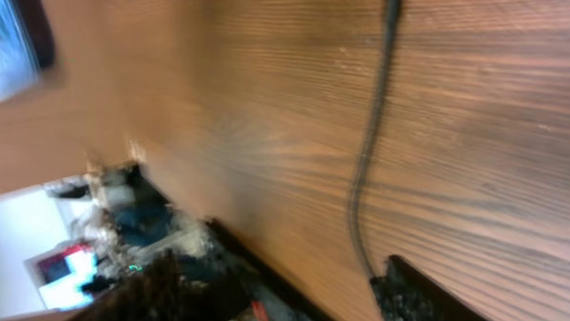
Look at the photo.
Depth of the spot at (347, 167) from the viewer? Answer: 0.259 m
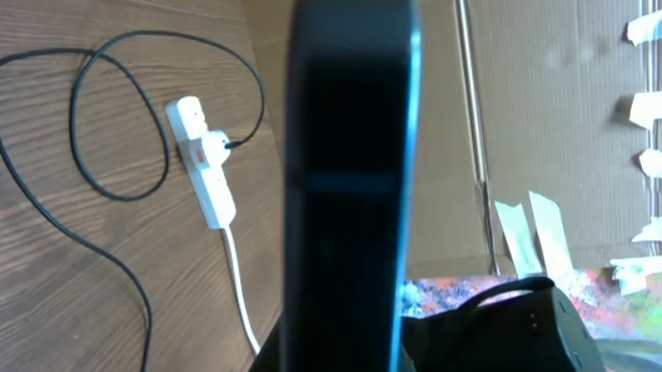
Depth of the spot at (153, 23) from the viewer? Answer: 0.570 m
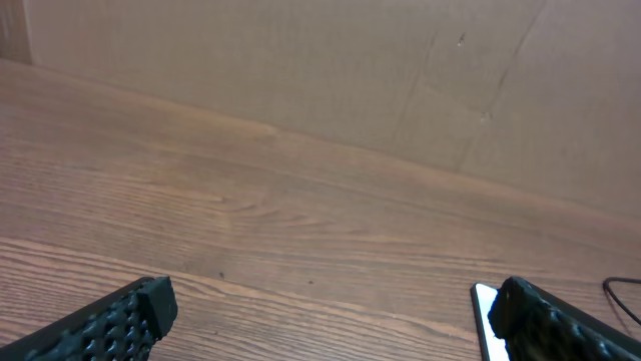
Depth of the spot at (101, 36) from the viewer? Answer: 0.544 m
